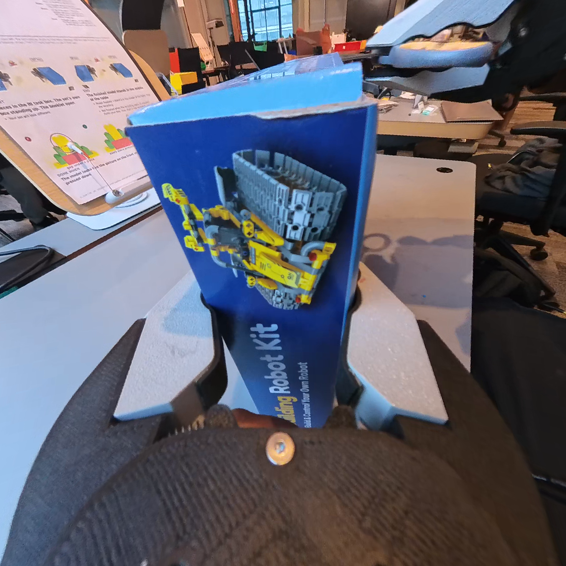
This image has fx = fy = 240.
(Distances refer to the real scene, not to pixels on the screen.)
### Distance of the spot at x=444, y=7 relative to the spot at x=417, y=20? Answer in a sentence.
The distance separating the spot at x=417, y=20 and the spot at x=444, y=7 is roughly 1.7 cm.

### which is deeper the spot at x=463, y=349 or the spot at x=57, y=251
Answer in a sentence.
Between the spot at x=463, y=349 and the spot at x=57, y=251, the object deeper in the scene is the spot at x=57, y=251.

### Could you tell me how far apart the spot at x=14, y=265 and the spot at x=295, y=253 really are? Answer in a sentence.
The segment joining the spot at x=14, y=265 and the spot at x=295, y=253 has a length of 56.5 cm.

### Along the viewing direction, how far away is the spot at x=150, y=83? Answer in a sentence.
Measured from the camera, the spot at x=150, y=83 is 49.8 cm away.

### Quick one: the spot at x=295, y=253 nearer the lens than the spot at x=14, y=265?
yes

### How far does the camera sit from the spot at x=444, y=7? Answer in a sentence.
In this image, the depth of the spot at x=444, y=7 is roughly 17.3 cm.

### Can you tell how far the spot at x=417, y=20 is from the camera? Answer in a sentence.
The distance from the camera to the spot at x=417, y=20 is 18.2 cm.

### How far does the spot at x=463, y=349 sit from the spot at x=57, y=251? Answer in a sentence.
The real-world distance between the spot at x=57, y=251 and the spot at x=463, y=349 is approximately 63.5 cm.

